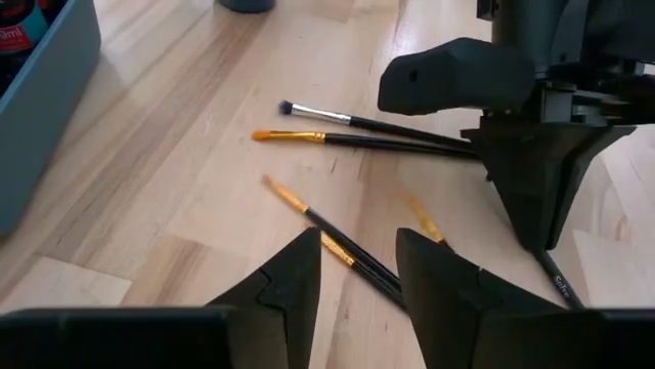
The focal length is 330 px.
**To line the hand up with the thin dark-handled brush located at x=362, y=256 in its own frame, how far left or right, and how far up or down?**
right: 6 millimetres, down: 36 millimetres

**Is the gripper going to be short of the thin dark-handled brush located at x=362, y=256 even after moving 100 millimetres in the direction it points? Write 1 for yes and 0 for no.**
0

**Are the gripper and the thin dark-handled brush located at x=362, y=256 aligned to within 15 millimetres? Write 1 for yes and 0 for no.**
0

